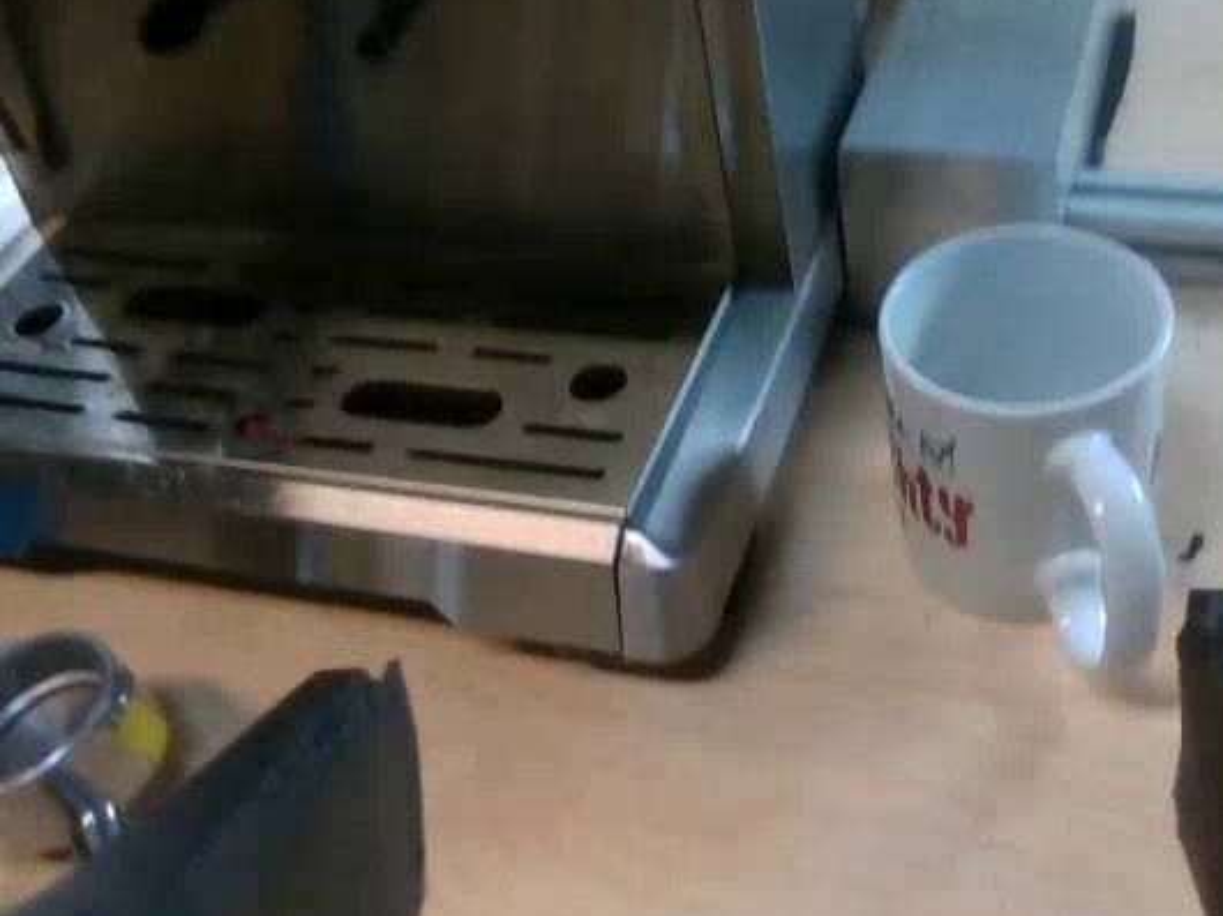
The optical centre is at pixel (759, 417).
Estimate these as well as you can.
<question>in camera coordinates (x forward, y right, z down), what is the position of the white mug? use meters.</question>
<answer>(0.372, 0.068, 0.003)</answer>
